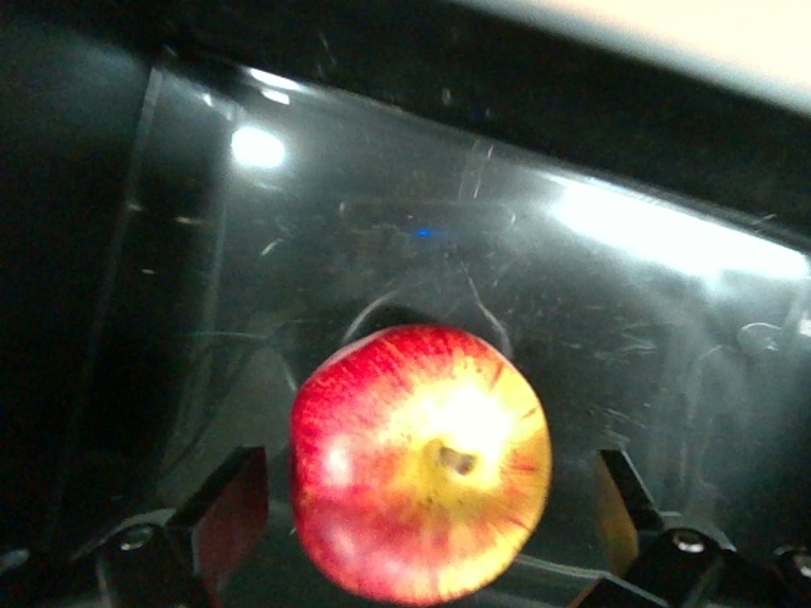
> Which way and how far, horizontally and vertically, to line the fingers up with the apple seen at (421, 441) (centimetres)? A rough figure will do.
0 centimetres to the left / 2 centimetres up
